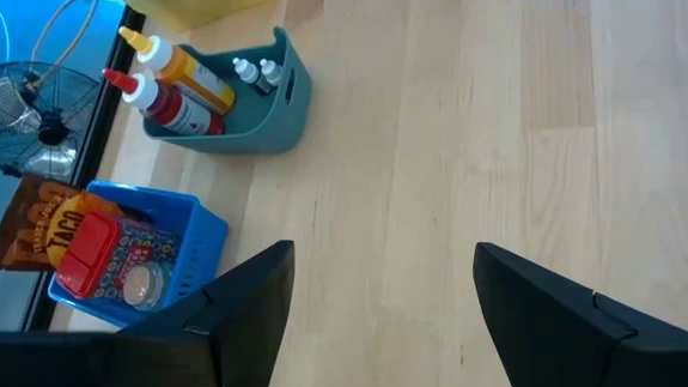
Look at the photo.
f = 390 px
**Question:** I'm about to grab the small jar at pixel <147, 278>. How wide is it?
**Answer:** Around 3.4 centimeters across.

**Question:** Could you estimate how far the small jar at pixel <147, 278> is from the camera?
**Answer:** The small jar at pixel <147, 278> sits about 30.3 centimeters away.

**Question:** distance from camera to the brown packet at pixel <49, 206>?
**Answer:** It's about 31.7 centimeters away.

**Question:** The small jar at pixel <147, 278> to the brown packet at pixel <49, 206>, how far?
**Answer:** Just about 10.6 centimeters.

